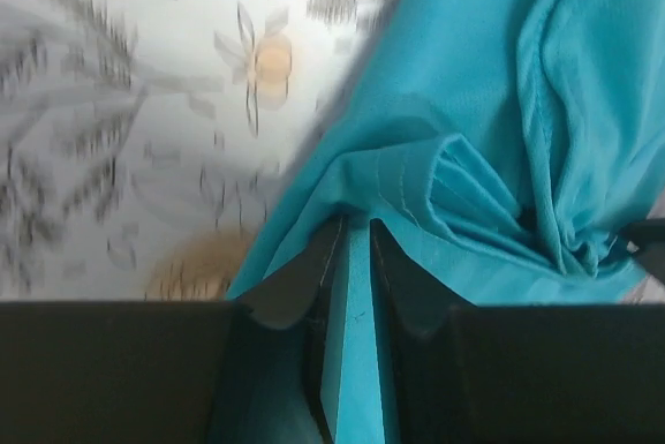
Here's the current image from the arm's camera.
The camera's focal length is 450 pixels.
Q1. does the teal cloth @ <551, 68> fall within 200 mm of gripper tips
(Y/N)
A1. Y

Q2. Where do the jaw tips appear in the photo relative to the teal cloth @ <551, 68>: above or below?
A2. below

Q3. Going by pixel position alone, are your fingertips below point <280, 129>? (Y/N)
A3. Y

